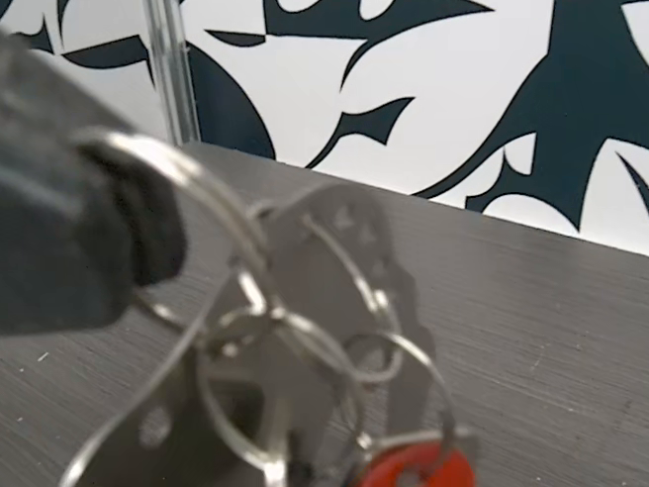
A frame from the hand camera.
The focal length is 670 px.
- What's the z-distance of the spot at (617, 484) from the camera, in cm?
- Around 34.2 centimeters.
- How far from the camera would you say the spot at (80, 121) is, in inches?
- Maybe 2.4 inches.
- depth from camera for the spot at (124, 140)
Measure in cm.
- Roughly 5.9 centimeters from the viewpoint.
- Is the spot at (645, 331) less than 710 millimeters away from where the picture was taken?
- Yes
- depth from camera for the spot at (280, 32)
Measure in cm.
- About 74.5 centimeters from the camera.
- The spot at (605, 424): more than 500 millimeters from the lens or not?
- No
